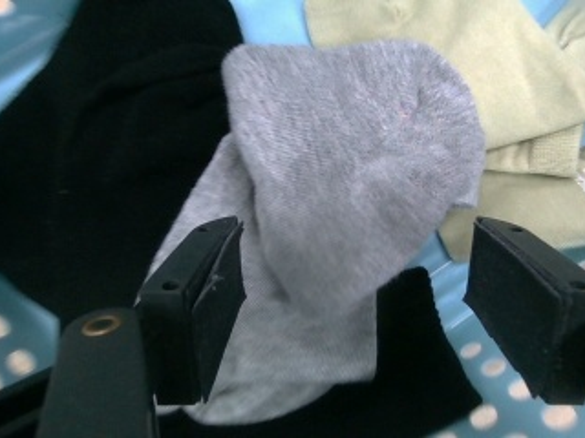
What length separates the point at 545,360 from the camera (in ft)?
0.23

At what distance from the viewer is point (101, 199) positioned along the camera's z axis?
145mm

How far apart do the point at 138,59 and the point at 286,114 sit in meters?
0.07

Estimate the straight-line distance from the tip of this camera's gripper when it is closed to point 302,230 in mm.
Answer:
22

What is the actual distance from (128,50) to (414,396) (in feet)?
0.52

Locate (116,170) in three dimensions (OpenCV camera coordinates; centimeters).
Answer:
(-6.2, -1.7, 14.4)

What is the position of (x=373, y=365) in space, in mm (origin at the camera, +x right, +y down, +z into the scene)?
(28, 49, 132)

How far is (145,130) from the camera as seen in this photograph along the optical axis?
0.14 m

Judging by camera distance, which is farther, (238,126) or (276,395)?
(276,395)

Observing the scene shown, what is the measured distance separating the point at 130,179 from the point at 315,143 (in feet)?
0.25

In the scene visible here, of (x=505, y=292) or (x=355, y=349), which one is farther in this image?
(x=355, y=349)

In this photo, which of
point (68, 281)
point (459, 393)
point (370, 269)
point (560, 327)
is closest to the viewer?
point (560, 327)

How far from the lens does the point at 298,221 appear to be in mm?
97

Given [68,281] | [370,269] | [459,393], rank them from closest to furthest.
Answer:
[370,269] → [459,393] → [68,281]

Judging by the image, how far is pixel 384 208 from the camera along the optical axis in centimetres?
9.6

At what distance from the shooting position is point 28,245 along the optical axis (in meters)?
0.14

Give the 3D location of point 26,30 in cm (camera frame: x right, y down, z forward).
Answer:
(-9.6, -6.8, 14.9)

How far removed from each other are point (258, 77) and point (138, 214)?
0.235 feet

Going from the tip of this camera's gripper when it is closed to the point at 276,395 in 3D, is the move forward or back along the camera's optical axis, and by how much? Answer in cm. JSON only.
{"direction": "forward", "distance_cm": 2.8}

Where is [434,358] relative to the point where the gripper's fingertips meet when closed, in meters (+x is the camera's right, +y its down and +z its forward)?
(0.034, 0.043, 0.027)

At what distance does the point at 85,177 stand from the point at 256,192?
77 mm

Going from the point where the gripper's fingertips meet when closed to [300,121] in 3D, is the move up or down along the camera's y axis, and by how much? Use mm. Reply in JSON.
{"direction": "up", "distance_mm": 33}

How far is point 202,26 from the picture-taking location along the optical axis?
149mm

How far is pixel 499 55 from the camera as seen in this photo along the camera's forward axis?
0.502 feet

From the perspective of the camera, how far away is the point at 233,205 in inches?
4.30
